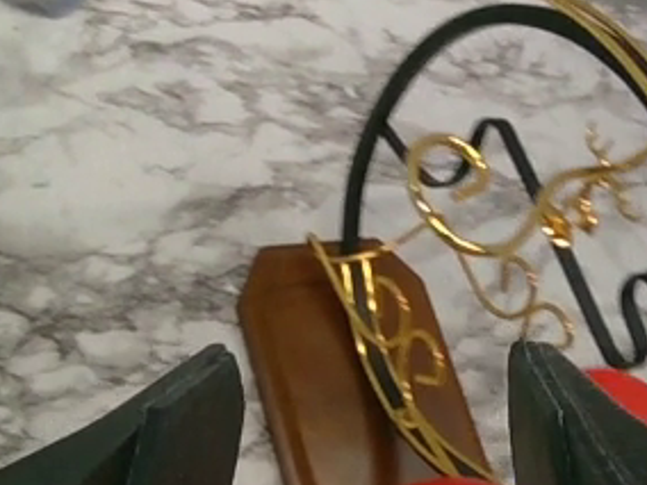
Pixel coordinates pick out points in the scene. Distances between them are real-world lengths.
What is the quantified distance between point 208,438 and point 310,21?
24.13 inches

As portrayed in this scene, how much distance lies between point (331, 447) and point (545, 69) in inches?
17.52

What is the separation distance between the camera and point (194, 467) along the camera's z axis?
0.383 feet

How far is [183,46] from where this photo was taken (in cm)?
63.8

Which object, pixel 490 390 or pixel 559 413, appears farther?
pixel 490 390

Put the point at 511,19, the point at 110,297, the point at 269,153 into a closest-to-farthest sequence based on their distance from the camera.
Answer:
the point at 511,19 → the point at 110,297 → the point at 269,153

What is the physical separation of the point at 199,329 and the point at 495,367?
21.2cm

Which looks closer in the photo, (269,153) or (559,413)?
(559,413)

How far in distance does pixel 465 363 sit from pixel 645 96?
0.984 feet

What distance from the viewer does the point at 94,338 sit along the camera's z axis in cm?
51.2

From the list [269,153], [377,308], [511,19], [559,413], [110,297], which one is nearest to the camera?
[559,413]

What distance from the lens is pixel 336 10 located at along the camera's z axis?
0.721 meters

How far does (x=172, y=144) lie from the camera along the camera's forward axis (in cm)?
59.5

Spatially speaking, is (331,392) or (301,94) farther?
(301,94)

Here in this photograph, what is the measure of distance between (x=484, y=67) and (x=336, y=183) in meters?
0.217

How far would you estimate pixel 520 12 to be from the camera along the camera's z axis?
41.1 cm

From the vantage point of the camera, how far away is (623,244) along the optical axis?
73.7 centimetres

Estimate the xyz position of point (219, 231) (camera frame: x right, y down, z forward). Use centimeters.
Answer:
(-6.5, -0.7, 57.9)

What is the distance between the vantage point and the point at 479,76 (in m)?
0.759

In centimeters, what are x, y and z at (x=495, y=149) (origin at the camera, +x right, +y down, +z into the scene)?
(14.2, -7.7, 72.6)

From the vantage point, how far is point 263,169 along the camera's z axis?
61.6 cm

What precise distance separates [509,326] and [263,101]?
24.0cm

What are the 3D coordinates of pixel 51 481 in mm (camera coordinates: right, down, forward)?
(-26, 23, 90)
